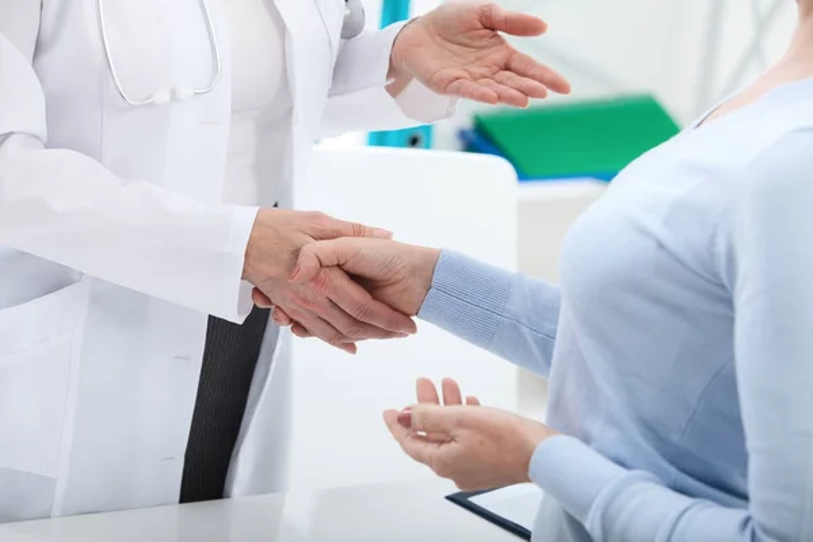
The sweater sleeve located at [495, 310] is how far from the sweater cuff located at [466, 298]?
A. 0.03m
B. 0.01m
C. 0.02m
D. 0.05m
A. 0.03m

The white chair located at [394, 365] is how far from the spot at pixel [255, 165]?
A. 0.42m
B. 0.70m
A. 0.42m

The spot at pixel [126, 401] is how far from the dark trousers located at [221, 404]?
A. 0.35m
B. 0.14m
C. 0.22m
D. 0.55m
B. 0.14m

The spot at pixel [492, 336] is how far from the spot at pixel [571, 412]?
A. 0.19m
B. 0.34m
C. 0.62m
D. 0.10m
A. 0.19m

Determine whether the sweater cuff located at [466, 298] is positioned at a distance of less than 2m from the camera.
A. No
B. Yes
B. Yes

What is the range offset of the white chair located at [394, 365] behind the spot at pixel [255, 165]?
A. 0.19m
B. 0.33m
B. 0.33m

